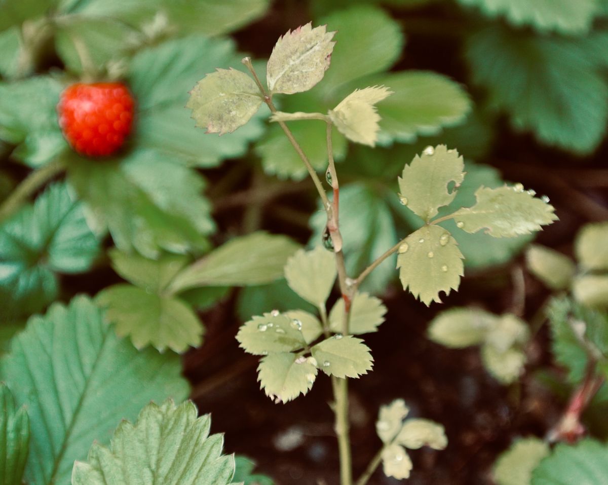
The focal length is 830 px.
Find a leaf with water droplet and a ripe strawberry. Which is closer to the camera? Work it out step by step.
Leaf with water droplet: pixel (504, 213), depth: about 11.5 cm
Ripe strawberry: pixel (96, 116), depth: about 16.2 cm
Depths: 11.5 < 16.2
Closer: leaf with water droplet
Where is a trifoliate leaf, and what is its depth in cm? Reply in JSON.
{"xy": [145, 201], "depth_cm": 16.3}
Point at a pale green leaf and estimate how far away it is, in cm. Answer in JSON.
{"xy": [239, 262], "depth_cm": 15.5}
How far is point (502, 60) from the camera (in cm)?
21.2
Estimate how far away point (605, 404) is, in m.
0.160
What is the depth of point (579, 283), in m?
0.172
